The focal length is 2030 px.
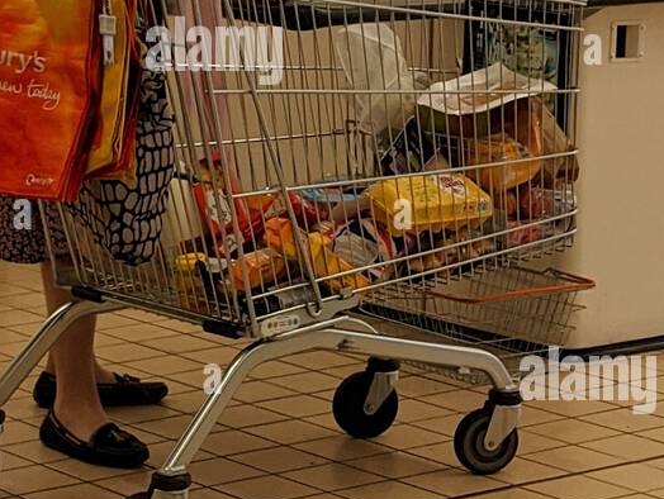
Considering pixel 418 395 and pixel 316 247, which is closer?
pixel 316 247

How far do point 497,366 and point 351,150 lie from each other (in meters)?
0.53

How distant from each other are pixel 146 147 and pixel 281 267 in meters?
0.33

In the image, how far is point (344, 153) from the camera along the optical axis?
3848 millimetres

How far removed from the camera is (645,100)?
495 cm

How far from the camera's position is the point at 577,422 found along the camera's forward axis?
15.0 ft

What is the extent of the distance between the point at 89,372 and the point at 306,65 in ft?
2.77

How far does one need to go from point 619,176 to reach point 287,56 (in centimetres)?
144

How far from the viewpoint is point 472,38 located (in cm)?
389

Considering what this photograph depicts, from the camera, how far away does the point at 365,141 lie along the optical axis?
386 centimetres

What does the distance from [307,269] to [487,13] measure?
0.87m

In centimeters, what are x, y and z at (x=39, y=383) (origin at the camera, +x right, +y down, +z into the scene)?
(-66, 30, 458)

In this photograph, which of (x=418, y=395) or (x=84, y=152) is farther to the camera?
(x=418, y=395)

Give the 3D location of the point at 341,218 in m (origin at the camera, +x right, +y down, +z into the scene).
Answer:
(0.02, -0.06, 3.79)

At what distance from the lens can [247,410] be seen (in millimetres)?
4611

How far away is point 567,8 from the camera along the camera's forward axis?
4.48m

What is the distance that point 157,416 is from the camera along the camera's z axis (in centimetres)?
455

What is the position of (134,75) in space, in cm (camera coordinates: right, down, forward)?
(-34, -30, 352)

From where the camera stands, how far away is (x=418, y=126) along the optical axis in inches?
154

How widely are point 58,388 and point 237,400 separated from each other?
63cm
